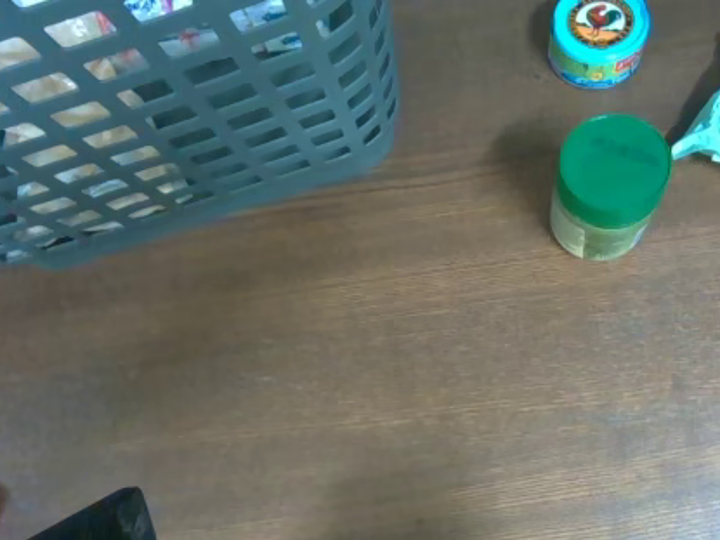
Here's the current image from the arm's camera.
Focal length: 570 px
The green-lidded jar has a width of 0.061 m.
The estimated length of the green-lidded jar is 0.097 m.
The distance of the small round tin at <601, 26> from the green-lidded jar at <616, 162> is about 0.156 m.
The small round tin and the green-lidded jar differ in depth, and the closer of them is the green-lidded jar.
